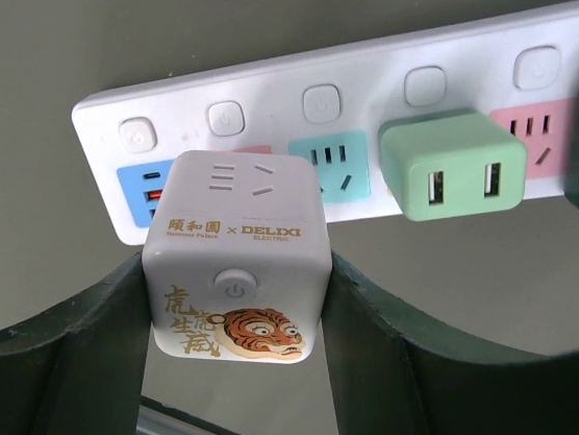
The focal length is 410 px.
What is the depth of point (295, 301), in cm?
12.4
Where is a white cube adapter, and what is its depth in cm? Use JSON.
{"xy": [237, 255], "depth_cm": 11.7}
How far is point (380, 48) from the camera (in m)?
0.16
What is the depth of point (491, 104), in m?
0.16
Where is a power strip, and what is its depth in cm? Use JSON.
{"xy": [332, 109], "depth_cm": 17.1}
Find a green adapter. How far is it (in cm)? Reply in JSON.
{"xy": [451, 166], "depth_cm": 13.3}
